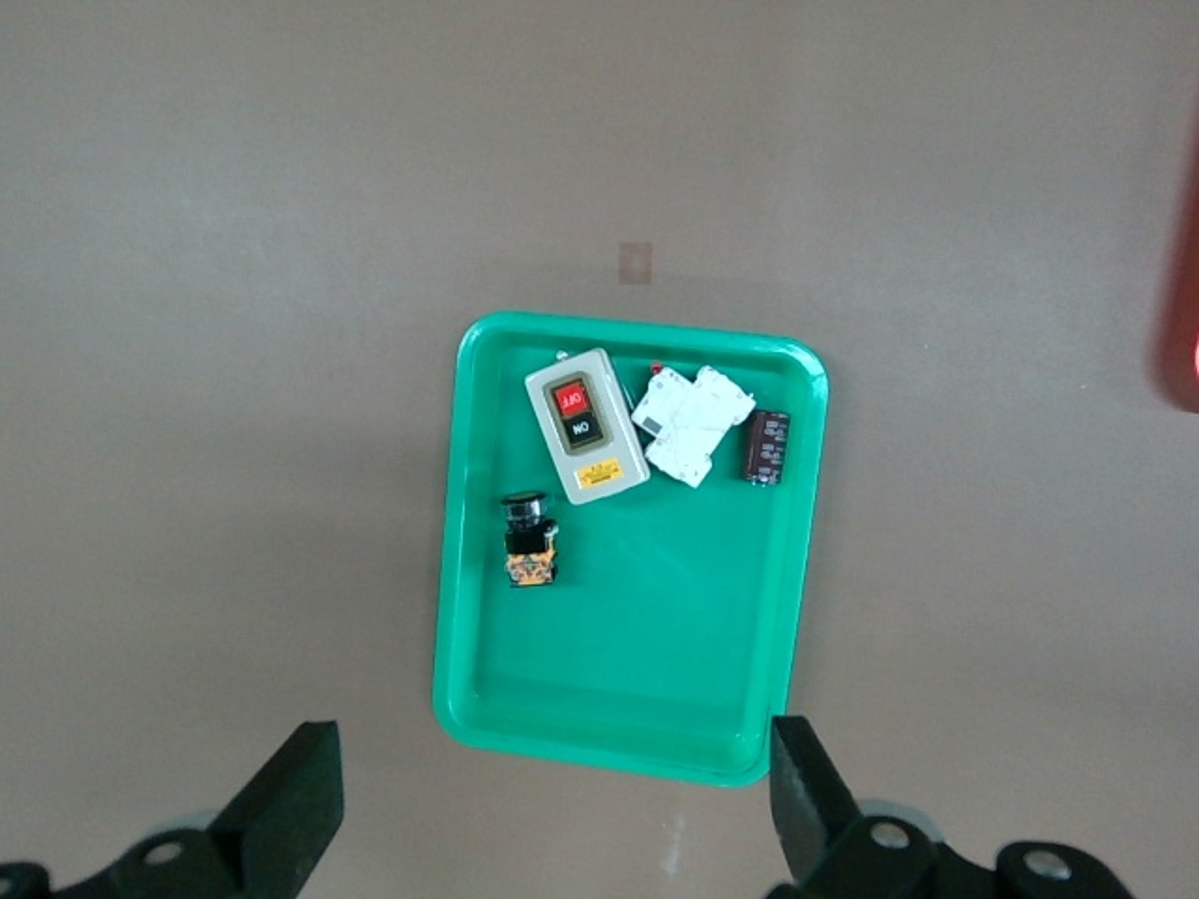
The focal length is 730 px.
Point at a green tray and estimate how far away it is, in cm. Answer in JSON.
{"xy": [647, 663], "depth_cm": 55.9}
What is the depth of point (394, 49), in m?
0.529
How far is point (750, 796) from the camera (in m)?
0.563
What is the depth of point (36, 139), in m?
0.573
